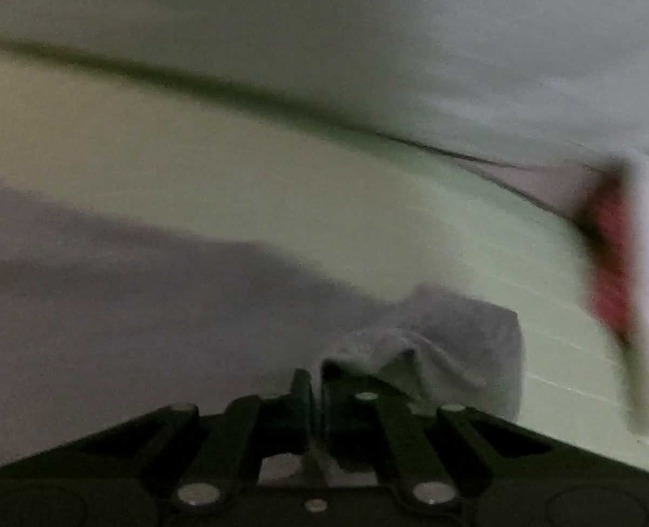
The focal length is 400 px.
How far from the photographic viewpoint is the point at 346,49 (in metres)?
0.30

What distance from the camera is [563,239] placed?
0.38 meters

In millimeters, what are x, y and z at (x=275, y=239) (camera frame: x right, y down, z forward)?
(-29, -14, 238)

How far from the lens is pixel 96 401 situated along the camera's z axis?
133 millimetres

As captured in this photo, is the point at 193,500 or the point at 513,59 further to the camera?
the point at 513,59

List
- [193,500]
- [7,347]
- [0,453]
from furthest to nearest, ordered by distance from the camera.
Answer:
[7,347] → [0,453] → [193,500]

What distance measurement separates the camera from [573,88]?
289 mm

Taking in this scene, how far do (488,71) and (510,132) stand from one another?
8.0 cm

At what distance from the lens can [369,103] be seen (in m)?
0.35

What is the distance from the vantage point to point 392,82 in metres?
0.32

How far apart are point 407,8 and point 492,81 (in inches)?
3.97

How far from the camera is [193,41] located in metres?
0.30

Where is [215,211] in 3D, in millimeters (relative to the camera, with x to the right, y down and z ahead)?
(-66, -32, 239)

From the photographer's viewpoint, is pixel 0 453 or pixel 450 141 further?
pixel 450 141

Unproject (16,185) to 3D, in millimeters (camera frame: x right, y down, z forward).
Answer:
(-195, -52, 197)

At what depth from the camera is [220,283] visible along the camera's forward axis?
0.20m

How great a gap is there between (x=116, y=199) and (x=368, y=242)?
0.536 ft

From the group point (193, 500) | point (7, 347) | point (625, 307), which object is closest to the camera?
point (193, 500)

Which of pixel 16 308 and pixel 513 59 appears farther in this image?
pixel 513 59

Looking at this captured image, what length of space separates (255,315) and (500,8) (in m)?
0.28

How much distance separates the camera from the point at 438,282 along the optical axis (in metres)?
0.26

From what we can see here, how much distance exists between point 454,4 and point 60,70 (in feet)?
1.22

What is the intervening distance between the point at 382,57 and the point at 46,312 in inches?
11.80
